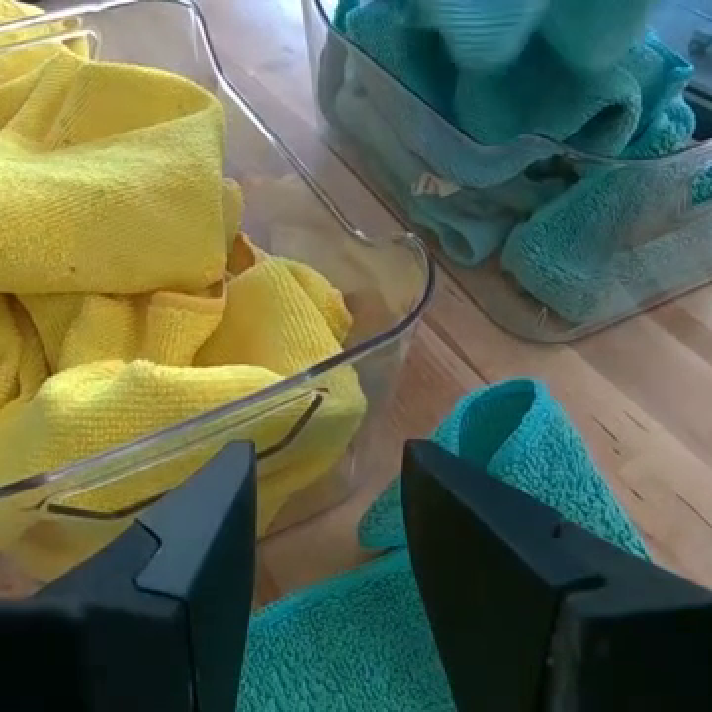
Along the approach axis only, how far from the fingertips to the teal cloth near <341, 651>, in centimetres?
7.3

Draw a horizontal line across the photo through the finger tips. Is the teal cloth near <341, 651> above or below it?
below

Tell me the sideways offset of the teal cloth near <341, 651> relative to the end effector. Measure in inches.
right by 0.4

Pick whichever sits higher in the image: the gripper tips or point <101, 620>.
the gripper tips

